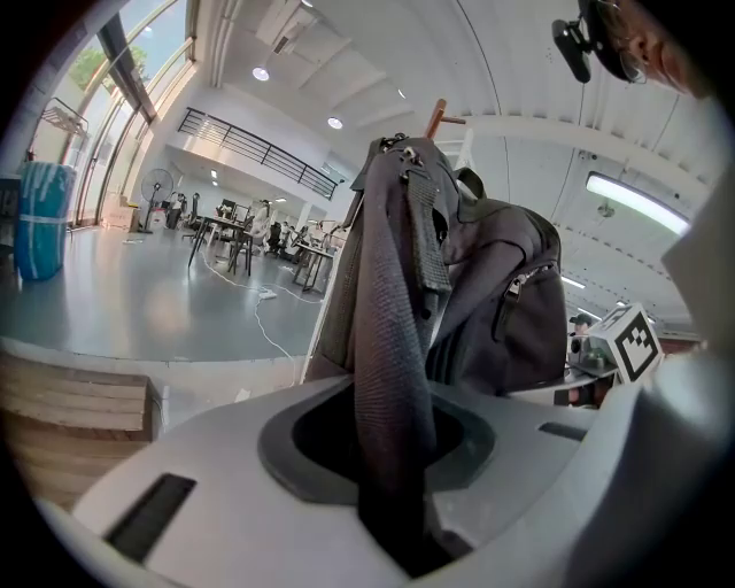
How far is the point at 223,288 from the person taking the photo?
1.726 metres

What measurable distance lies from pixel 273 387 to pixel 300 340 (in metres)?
0.467

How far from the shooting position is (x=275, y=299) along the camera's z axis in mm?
2087

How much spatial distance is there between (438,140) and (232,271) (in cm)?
311.8

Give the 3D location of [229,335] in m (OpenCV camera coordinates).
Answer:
(-1.080, 0.336, 1.076)

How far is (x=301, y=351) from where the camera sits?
129.3cm

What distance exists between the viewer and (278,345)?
1251 millimetres

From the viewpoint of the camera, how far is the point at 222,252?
9.496 ft

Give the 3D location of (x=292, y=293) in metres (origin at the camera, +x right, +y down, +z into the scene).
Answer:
(-1.217, 0.024, 2.529)

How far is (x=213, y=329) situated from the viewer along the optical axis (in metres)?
1.051

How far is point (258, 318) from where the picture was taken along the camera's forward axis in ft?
4.863

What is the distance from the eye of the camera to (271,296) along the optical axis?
2.086m

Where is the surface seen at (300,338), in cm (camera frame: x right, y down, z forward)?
(-64.5, 42.4, 148.0)

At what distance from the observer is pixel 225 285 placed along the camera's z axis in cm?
182.2

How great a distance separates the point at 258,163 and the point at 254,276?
4.767 metres

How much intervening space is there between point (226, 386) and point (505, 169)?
11.771 ft
